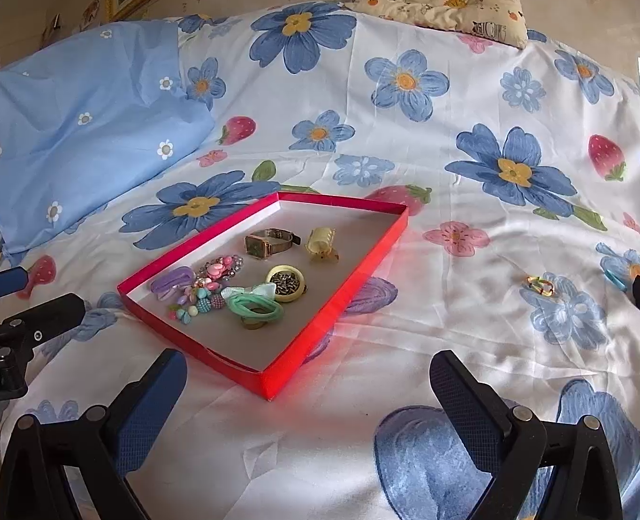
the spot at (366, 180) distance from viewpoint:
50.8cm
the spot at (483, 167) depth value:
49.6cm
the spot at (368, 125) camera range:
58.1cm
lens-to-spot at (152, 159) distance:
59.0cm
depth of the spot at (72, 162):
47.0cm
estimated depth of the spot at (336, 37):
51.4cm
